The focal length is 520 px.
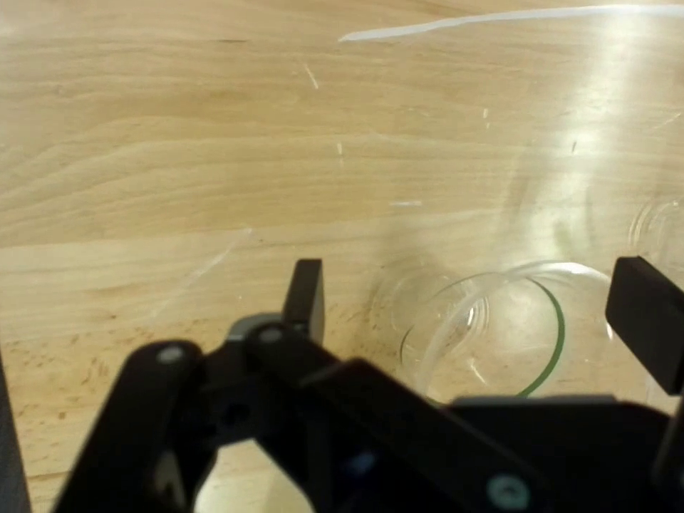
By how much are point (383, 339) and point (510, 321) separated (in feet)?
0.253

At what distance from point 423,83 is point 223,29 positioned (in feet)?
0.341

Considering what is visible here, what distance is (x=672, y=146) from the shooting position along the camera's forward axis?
30.7 centimetres

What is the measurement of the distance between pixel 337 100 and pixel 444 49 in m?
0.066

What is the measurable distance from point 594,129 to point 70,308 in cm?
29.7

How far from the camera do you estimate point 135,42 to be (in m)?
0.253

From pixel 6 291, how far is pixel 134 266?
2.20 inches

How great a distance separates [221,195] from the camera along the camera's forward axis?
0.268 meters

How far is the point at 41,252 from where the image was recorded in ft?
0.845

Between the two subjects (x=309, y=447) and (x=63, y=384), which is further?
(x=63, y=384)

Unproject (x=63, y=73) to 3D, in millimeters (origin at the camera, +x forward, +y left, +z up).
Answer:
(249, 126, 83)

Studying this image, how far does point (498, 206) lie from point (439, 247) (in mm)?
42

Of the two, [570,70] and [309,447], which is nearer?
[309,447]

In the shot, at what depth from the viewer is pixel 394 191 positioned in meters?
0.282

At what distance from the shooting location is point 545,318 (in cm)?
30.4

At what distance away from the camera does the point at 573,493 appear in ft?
0.239

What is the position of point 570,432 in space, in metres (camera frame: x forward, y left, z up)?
(0.084, -0.038, -0.029)

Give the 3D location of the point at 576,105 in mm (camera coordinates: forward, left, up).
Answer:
(293, -136, 88)

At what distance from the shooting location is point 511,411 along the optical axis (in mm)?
90

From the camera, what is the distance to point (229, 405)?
4.45 inches

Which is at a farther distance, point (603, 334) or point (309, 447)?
point (603, 334)
